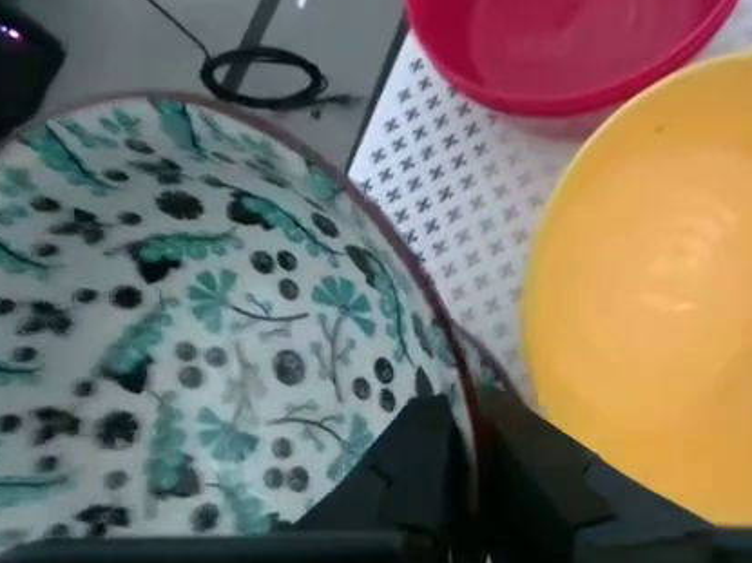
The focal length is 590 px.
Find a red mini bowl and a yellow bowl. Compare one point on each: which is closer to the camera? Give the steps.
Red mini bowl: at (548, 42), depth ≈ 25.4 cm
Yellow bowl: at (749, 297), depth ≈ 20.8 cm
Depths: 20.8 < 25.4
Closer: yellow bowl
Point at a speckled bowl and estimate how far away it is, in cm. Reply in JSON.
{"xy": [189, 333], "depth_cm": 17.2}
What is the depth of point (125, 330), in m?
0.170
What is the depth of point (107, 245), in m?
0.157
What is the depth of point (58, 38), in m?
1.970
